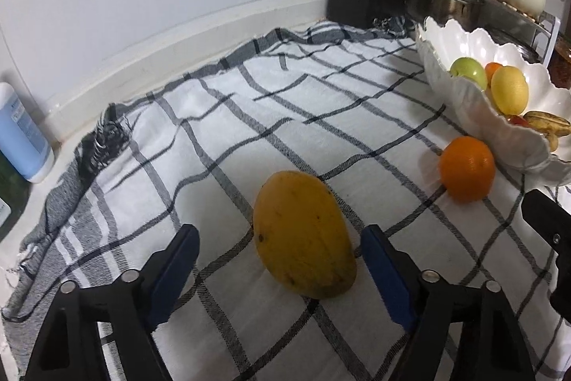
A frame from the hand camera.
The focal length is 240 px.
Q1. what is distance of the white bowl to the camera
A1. About 24.1 cm from the camera.

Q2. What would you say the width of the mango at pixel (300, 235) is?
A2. It's about 4.7 cm across.

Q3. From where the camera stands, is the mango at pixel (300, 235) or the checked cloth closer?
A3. The mango is nearer the lens.

